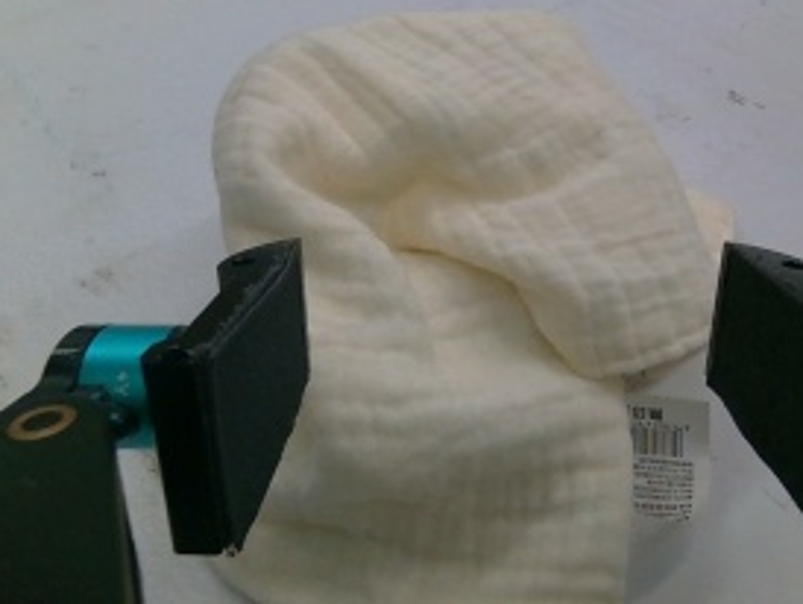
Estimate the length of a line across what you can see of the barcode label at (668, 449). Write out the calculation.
Real size ≈ 2.9 cm
Opposite edges: (668, 397), (668, 520)
Apparent size = 520 - 397 = 123 px
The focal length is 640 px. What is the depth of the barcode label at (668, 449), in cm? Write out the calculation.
Distance = focal length · real size / apparent size = 640 · 2.9 / 123 = 15.1 cm
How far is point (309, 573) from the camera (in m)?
0.128
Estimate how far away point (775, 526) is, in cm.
15.3
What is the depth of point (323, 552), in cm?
12.8
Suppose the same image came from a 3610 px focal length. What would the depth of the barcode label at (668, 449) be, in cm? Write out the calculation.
Distance = focal length · real size / apparent size = 3610 · 2.9 / 123 = 85.1 cm
